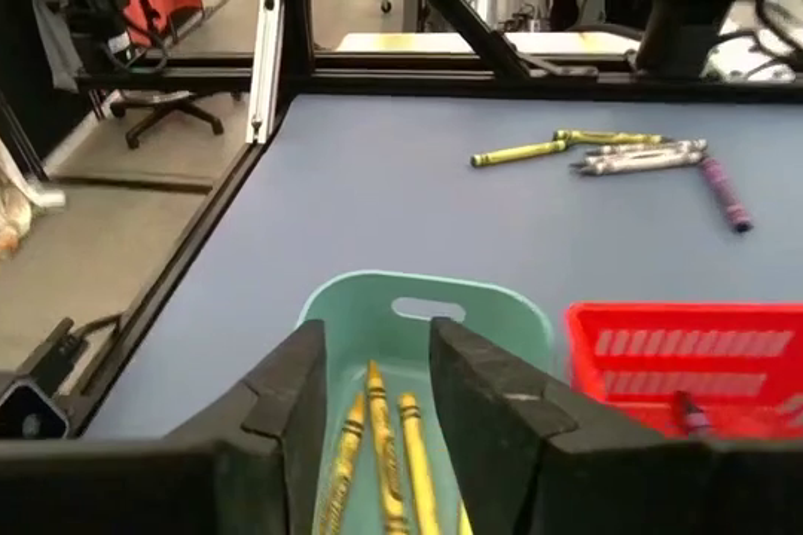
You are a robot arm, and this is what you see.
From the camera's angle, does the yellow crayon seen at x=388, y=480 head right if it's pushed away from the purple crayon seen at x=713, y=173? Answer in JSON.
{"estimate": "no"}
Suppose a straight sweep across the picture passes the purple crayon seen at x=713, y=173 and then the yellow crayon seen at x=388, y=480. Does it end on the left or right side? Answer in JSON.
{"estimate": "left"}
If you moved straight from the lens to each object at the same pace, which trip, to the purple crayon seen at x=713, y=173 or the yellow crayon seen at x=388, y=480, would be quicker? Answer in JSON.
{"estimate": "the yellow crayon"}
If the camera may only move in a straight line, which of the purple crayon seen at x=713, y=173 or the yellow crayon seen at x=388, y=480 is the shorter trip to bump? Answer in JSON.
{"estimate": "the yellow crayon"}
